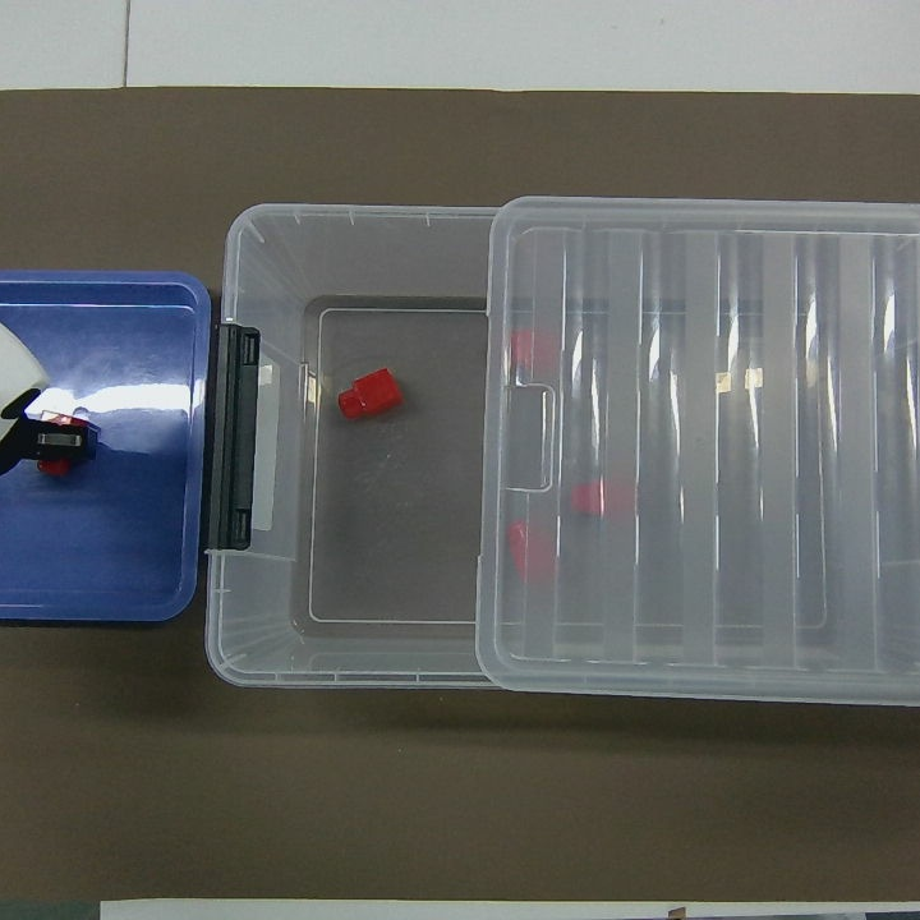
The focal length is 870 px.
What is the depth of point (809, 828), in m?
0.817
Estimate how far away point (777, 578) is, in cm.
67.3
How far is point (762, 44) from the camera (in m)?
0.910
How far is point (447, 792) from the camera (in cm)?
82.0
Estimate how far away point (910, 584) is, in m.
0.665
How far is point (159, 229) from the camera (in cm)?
88.5
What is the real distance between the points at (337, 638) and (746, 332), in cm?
46.6
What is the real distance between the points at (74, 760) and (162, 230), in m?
0.521
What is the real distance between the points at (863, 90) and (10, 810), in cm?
109.3
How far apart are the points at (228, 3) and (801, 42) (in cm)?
59.9
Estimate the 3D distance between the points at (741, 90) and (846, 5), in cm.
15.1
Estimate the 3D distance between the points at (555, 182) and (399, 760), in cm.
58.9
